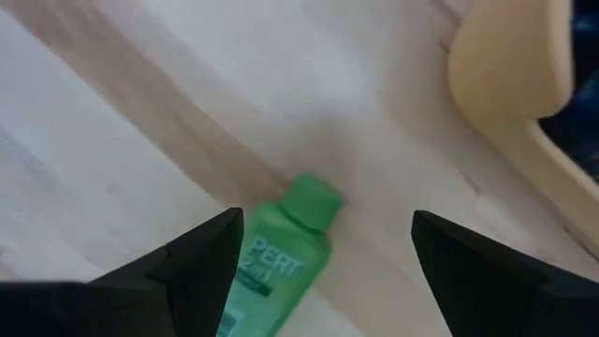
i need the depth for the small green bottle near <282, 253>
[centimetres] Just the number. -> 11.8
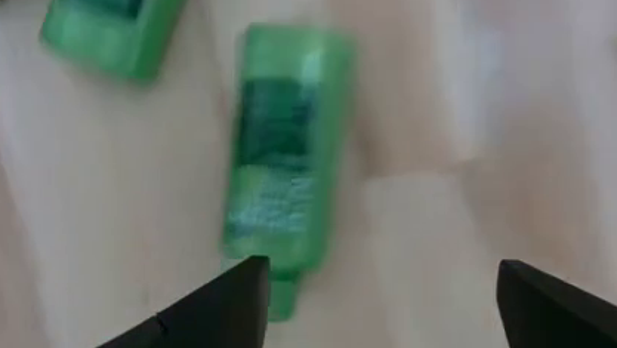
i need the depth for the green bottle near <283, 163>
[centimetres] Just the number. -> 16.1
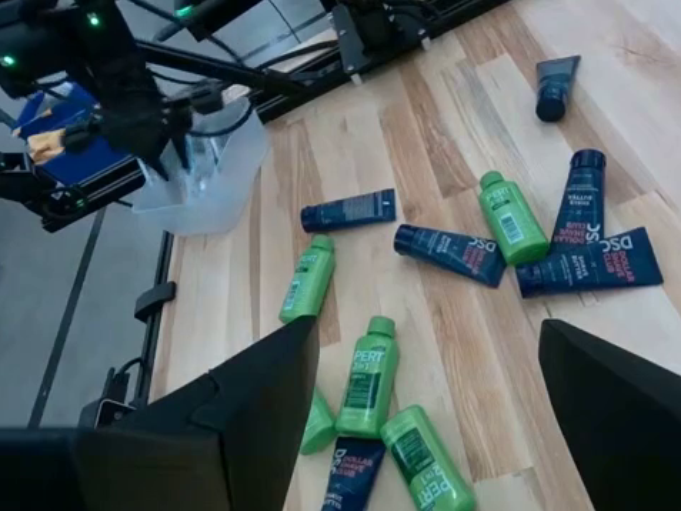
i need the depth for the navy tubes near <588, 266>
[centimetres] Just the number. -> 33.8
